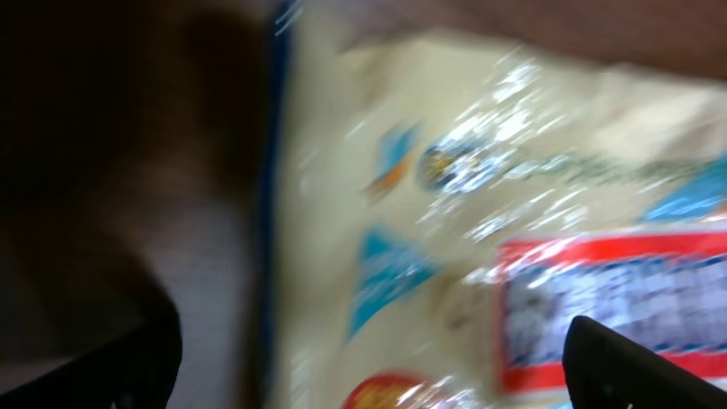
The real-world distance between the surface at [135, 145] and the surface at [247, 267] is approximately 4 centimeters.
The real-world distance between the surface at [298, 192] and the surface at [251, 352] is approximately 5 centimeters.
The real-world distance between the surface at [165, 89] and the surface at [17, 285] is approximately 5 centimeters.
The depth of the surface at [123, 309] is 9 centimeters.
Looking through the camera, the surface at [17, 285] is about 8 centimeters away.
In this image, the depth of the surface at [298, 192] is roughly 9 centimeters.
